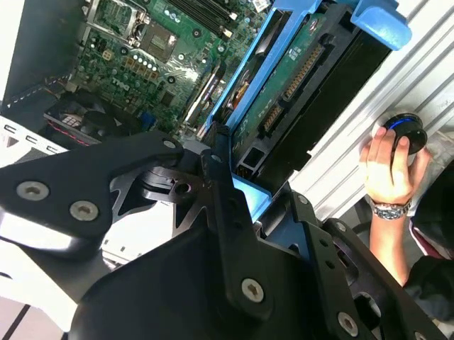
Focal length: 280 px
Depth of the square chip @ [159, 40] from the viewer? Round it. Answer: I'd say 38 centimeters.
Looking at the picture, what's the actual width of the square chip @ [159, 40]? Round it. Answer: About 4 centimeters.
